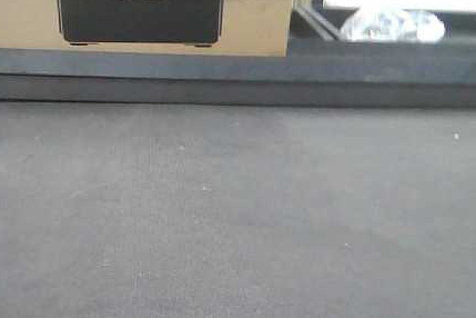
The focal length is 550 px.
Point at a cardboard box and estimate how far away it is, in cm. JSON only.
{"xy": [215, 25], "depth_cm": 82.0}
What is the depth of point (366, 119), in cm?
82.5
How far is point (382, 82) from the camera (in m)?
0.85
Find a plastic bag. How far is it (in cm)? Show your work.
Position in the image: (391, 25)
Opposite edges: (344, 23), (444, 26)
Size in pixels = √((444 - 344)² + (26 - 23)²) = 100 px
Physical size ≈ 27.0 cm
Depth = focal length · physical size / size in pixels = 550 · 27.0 / 100 = 148.5 cm
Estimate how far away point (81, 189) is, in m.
0.61
